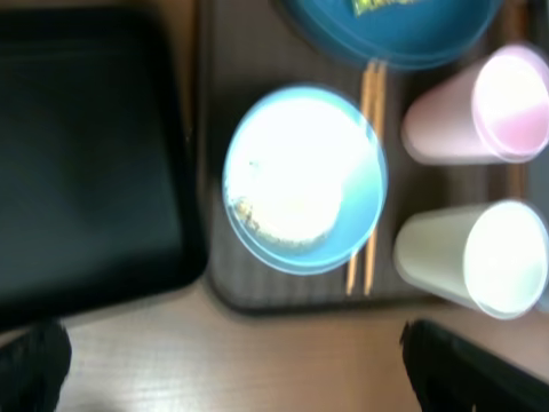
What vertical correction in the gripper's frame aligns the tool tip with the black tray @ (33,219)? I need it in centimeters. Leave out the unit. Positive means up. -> -4.3
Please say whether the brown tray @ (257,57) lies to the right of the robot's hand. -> yes
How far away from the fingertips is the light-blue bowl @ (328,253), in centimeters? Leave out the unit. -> 19.0
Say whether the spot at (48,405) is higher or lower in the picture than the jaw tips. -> lower
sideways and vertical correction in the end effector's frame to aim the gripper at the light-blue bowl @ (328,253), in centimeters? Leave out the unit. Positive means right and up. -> [7.0, -7.8]
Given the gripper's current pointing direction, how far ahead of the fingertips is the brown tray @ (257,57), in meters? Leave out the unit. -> 0.247
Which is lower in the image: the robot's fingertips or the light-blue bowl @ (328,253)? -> the robot's fingertips
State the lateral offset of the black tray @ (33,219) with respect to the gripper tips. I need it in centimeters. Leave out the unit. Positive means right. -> -13.3
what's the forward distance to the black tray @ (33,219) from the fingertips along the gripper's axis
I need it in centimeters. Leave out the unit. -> 14.6
